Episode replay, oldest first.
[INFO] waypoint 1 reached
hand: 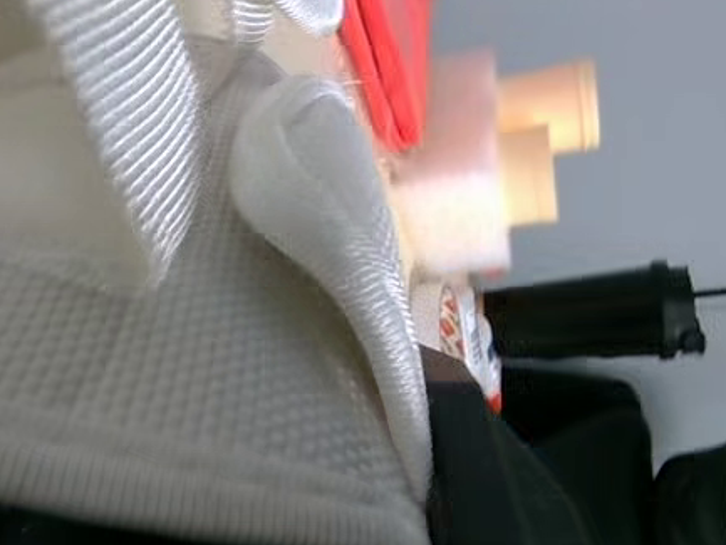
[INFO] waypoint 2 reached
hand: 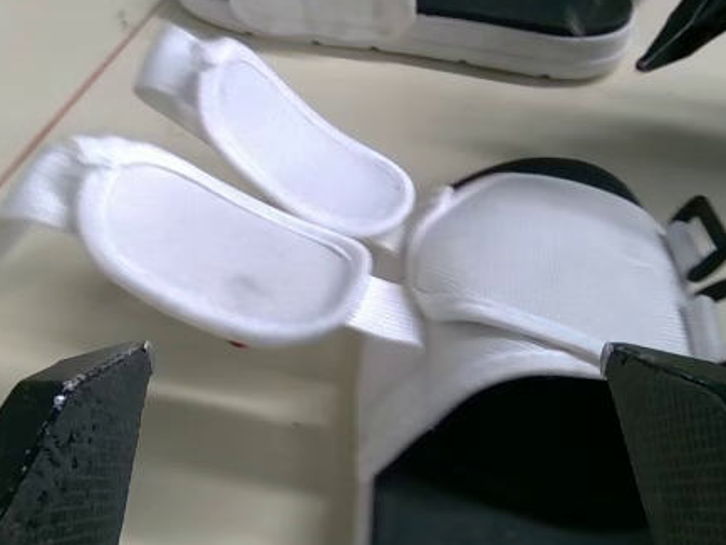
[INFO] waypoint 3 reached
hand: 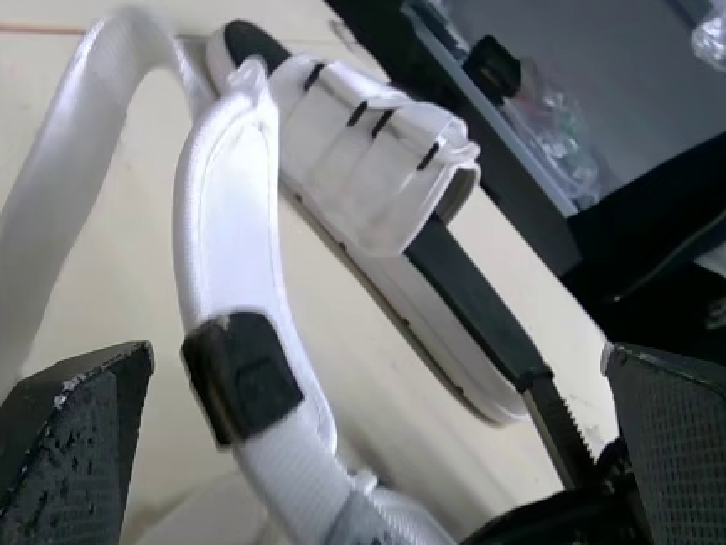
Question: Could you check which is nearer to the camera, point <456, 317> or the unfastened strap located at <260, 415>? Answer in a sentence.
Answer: In this photo, of point <456, 317> and the unfastened strap located at <260, 415>, the one closer to the camera is the unfastened strap located at <260, 415>.

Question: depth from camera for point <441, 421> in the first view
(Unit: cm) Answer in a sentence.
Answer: The distance from the camera to point <441, 421> in the first view is 6.3 cm.

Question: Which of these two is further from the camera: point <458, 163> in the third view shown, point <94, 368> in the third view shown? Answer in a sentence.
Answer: Of point <458, 163> in the third view shown and point <94, 368> in the third view shown, the one sitting further away is point <458, 163> in the third view shown.

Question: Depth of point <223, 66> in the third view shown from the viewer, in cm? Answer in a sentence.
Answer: Measured from the camera, point <223, 66> in the third view shown is 33.1 cm away.

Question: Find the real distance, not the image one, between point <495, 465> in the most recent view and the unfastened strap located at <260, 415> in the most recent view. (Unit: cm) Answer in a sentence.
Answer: The distance of point <495, 465> in the most recent view from the unfastened strap located at <260, 415> in the most recent view is about 26.5 cm.

